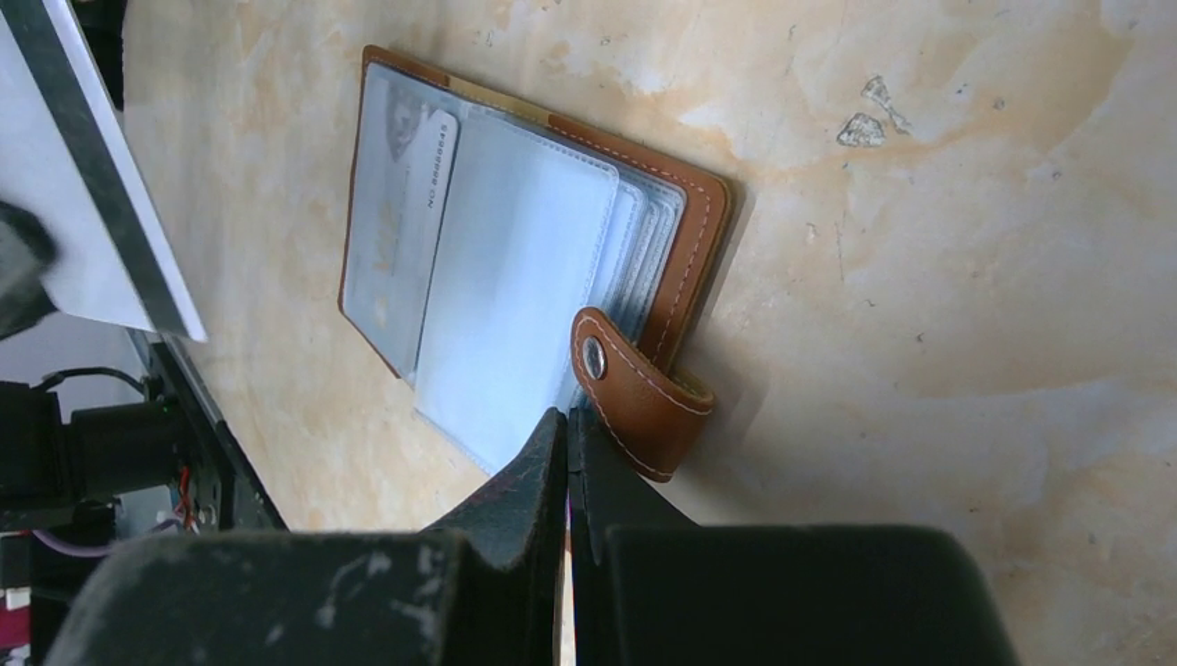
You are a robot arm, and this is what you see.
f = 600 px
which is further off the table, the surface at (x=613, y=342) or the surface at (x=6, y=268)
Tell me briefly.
It's the surface at (x=6, y=268).
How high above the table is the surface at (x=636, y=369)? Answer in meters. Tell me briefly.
Its height is 0.016 m.
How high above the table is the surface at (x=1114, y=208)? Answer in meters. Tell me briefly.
Its height is 0.000 m.
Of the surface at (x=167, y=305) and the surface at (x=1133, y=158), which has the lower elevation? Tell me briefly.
It's the surface at (x=1133, y=158).
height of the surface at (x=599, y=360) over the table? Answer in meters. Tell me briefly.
It's 0.016 m up.
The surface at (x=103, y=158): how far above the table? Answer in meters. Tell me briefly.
Its height is 0.090 m.
